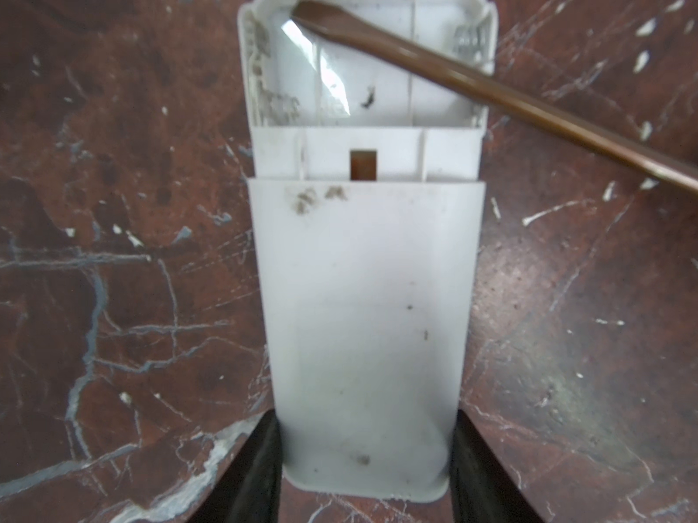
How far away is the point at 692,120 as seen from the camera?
0.209 feet

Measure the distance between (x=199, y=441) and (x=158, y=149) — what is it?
0.321ft

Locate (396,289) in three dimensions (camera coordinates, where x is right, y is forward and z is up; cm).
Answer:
(1.2, 6.9, -0.6)

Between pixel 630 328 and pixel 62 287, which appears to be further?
pixel 62 287

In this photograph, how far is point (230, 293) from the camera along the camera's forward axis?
95 mm

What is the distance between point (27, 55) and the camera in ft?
0.269

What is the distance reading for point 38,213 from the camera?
0.096 m

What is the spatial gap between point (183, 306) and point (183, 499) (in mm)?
85

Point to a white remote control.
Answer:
(365, 294)

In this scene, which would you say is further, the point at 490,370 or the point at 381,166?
the point at 490,370

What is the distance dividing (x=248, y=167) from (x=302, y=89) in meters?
0.025

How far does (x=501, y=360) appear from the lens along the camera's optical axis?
8.9 cm

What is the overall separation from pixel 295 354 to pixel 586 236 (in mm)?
83

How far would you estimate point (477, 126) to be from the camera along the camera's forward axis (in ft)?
0.214

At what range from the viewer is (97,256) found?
0.097 metres

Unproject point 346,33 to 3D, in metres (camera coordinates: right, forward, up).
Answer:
(0.000, 0.065, 0.047)

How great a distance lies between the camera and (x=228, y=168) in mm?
83
